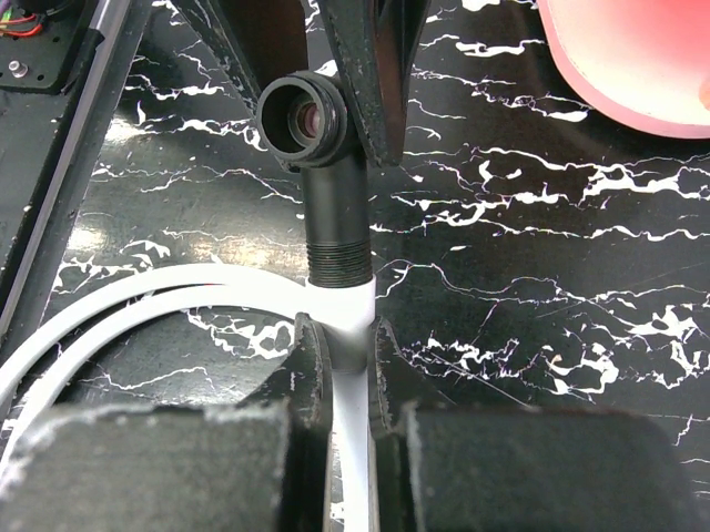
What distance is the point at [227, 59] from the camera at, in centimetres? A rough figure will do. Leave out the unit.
11
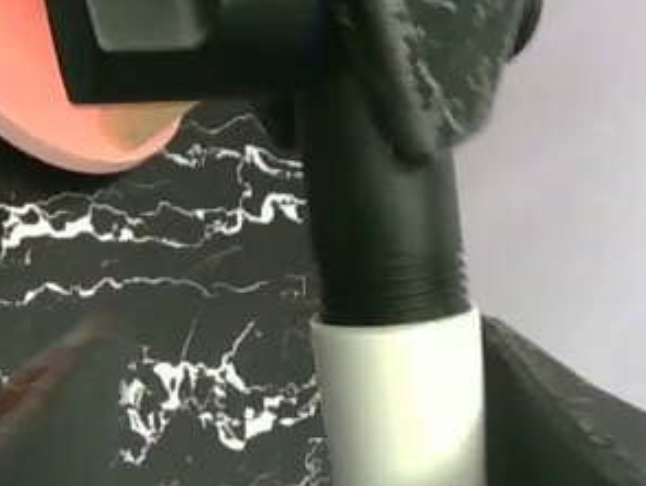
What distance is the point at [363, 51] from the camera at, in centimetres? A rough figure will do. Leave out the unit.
10
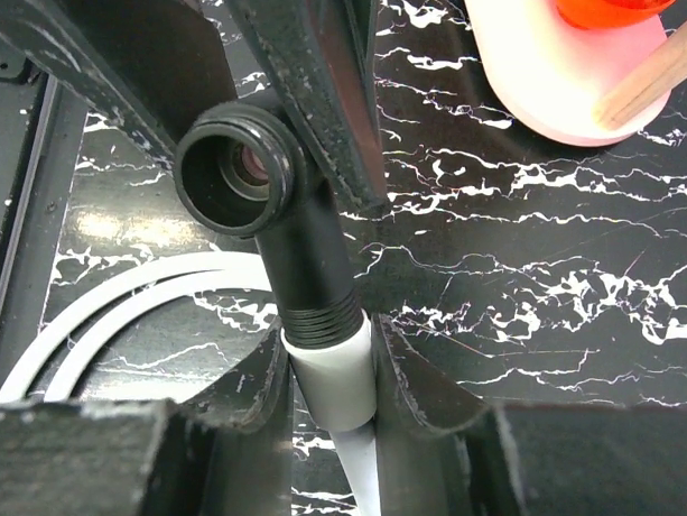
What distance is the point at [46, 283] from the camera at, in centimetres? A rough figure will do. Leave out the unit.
34
